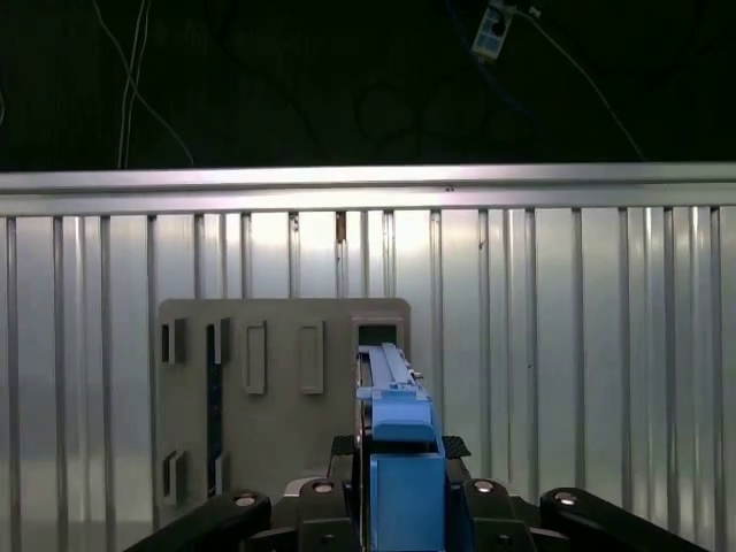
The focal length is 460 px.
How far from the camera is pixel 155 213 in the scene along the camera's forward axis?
0.39m

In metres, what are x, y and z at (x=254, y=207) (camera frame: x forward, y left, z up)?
(0.385, 0.093, 0.062)

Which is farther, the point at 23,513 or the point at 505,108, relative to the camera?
the point at 505,108

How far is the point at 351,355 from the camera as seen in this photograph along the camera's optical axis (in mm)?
373

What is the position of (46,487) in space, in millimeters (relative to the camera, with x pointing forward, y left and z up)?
(383, 271, -175)

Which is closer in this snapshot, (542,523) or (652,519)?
(542,523)

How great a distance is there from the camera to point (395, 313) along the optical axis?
376 mm

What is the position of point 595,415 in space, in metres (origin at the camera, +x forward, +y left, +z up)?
(0.386, -0.196, -0.115)

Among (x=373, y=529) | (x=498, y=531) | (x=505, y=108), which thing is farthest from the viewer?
(x=505, y=108)

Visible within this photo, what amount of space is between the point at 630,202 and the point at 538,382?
172 mm

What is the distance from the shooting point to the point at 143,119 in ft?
4.00

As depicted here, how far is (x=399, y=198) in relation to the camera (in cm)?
38.5

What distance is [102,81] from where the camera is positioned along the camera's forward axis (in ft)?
4.02

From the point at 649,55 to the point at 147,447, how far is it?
1.47 m

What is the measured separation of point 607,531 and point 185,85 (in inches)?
53.97

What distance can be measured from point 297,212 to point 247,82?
0.98 meters

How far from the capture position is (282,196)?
1.264 ft

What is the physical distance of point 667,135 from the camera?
1.22m

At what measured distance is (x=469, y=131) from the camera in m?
1.21

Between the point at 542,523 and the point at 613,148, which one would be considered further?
the point at 613,148

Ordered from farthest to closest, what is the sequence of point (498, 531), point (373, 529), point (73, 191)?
point (73, 191), point (373, 529), point (498, 531)

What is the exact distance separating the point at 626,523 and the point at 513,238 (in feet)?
1.01

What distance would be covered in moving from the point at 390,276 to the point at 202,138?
3.341 ft
